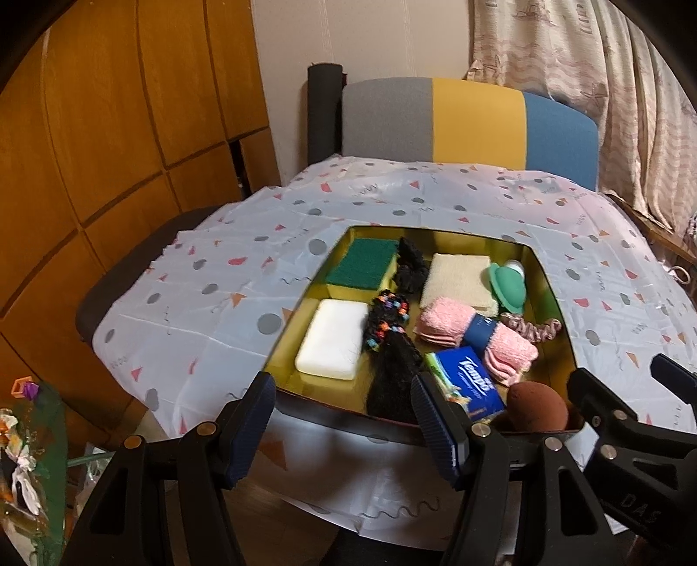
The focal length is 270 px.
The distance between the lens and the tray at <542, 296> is 10.3 in.
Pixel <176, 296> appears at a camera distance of 15.9 in.
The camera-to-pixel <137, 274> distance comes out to 19.5 in.
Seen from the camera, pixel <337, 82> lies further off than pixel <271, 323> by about 23.0 in.
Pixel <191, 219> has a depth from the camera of 27.1 in.
